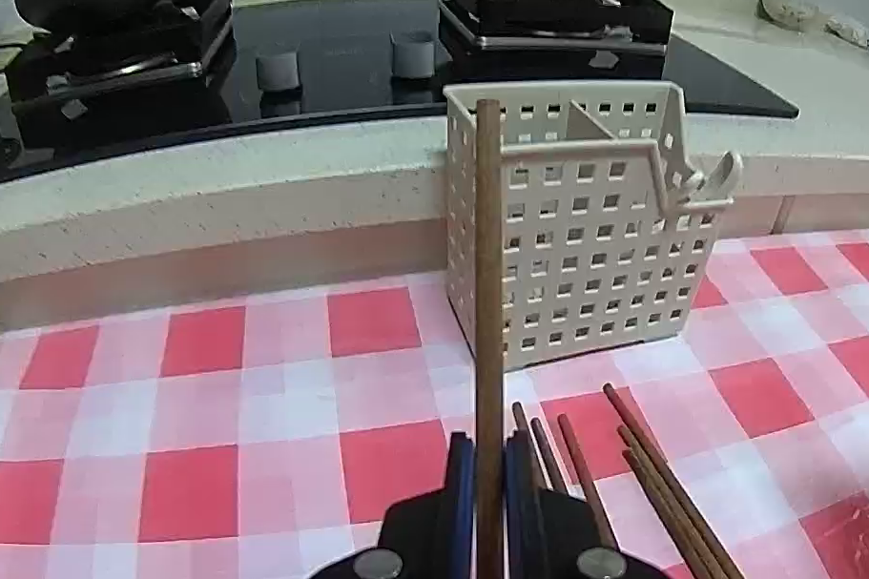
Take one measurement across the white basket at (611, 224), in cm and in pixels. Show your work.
True size ≈ 16.1 cm
Edges: (592, 81), (596, 349)
Size in pixels = √((596 - 592)² + (349 - 81)²) = 268 px
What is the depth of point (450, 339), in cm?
36.8
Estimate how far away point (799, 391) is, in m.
0.346
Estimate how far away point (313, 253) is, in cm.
37.6
